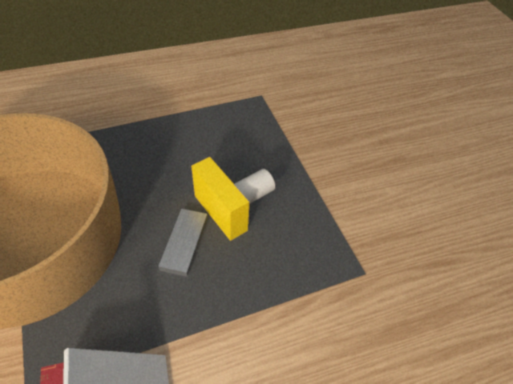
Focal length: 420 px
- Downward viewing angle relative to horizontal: 52 deg
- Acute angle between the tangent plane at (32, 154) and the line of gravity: 5 deg
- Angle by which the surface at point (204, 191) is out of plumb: 0 deg
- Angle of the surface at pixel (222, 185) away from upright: 90 deg
